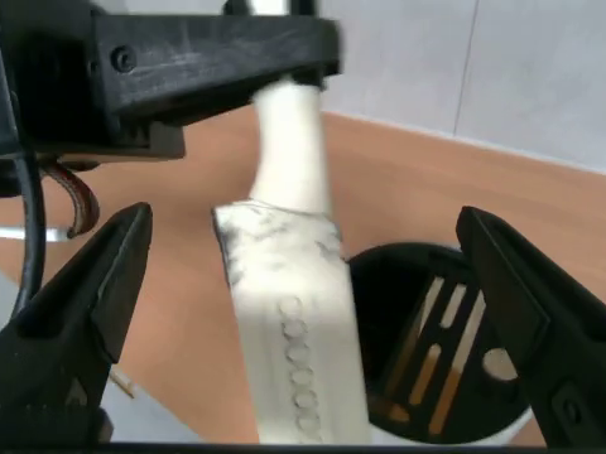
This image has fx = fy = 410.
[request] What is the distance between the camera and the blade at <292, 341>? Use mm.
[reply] 120 mm, roughly.
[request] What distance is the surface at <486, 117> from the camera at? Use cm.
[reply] I'd estimate 65.5 cm.
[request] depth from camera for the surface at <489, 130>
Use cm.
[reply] Close to 66.7 cm.
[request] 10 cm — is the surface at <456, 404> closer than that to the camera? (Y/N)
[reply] N.
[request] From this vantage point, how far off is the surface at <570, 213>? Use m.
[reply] Roughly 0.580 m from the viewpoint.
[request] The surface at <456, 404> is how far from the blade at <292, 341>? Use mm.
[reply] About 168 mm.
